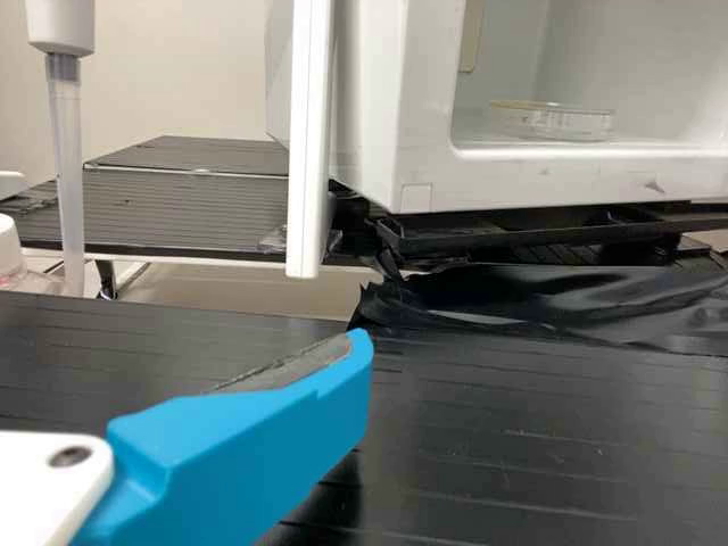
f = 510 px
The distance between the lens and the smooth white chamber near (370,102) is 30 cm.
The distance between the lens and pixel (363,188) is 32 cm.
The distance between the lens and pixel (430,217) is 32 cm.
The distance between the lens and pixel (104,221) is 42 cm.
